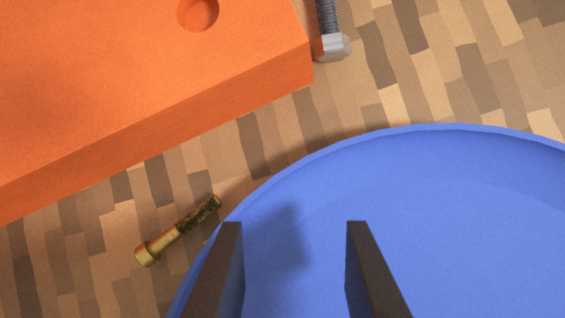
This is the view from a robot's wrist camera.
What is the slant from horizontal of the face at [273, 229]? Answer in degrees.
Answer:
Around 23°
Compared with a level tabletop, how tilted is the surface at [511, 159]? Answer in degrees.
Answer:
Around 31°
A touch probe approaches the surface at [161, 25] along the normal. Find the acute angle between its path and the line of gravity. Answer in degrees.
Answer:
Around 0°
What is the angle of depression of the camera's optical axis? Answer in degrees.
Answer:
Around 81°
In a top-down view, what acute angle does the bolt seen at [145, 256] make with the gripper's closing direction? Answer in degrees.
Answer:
Around 36°
